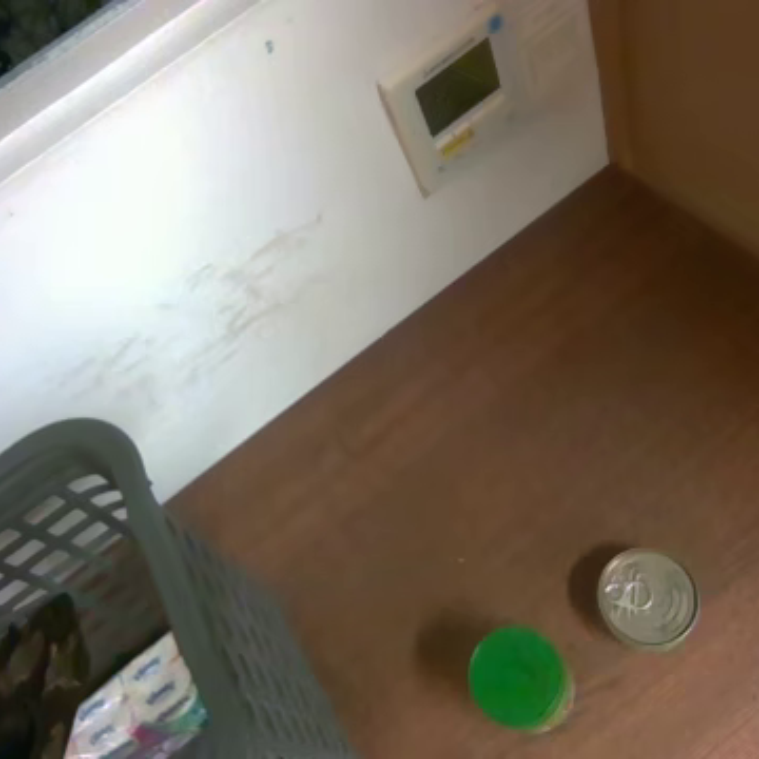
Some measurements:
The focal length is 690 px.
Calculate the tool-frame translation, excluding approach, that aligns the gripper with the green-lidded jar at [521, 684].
It's 5.3 cm to the right and 31.8 cm down.
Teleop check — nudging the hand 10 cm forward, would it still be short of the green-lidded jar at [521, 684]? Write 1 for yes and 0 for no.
1
